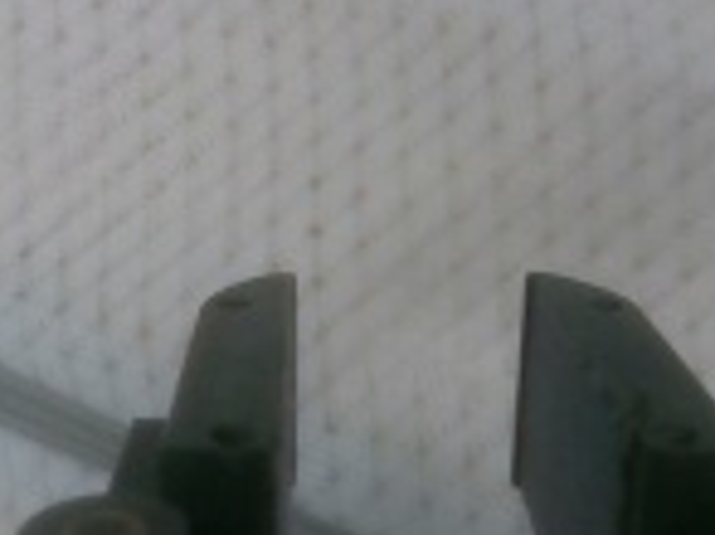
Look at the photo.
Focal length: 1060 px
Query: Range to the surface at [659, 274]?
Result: Around 5.9 in.
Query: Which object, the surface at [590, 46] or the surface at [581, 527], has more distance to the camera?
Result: The surface at [590, 46] sits farther back.
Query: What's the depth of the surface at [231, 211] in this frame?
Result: The camera is 6.4 in from the surface at [231, 211].
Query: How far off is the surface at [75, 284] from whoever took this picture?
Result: Approximately 6.5 in.
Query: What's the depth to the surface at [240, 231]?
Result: Close to 6.4 in.
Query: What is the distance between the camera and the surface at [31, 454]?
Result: The depth is 6.5 in.
